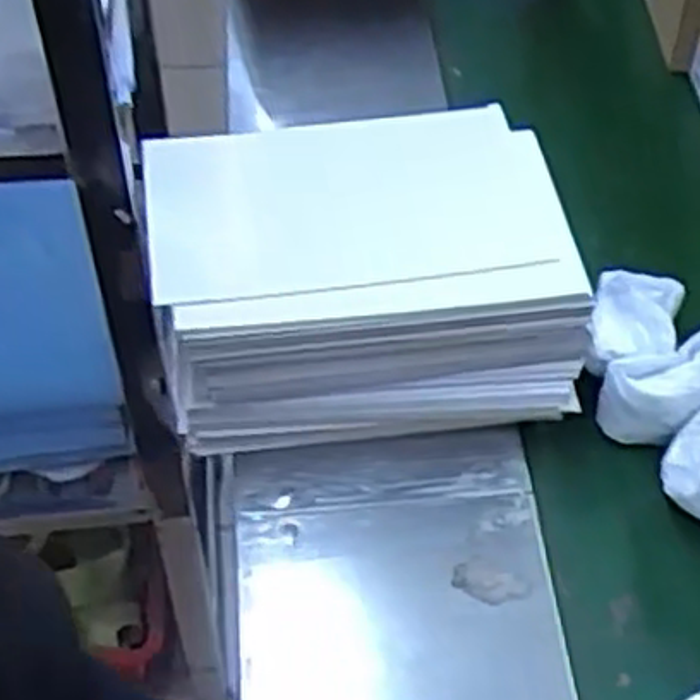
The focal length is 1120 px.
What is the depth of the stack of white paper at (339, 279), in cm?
90.7
